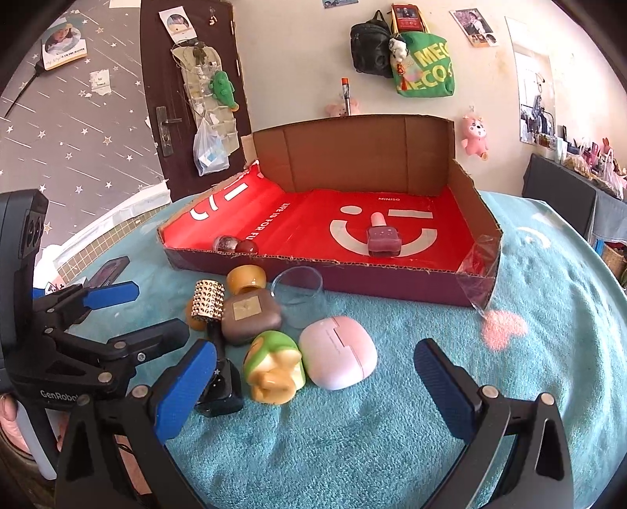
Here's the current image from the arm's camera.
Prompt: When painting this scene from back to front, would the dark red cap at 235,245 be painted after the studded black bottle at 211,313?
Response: No

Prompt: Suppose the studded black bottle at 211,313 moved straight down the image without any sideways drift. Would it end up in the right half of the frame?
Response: No

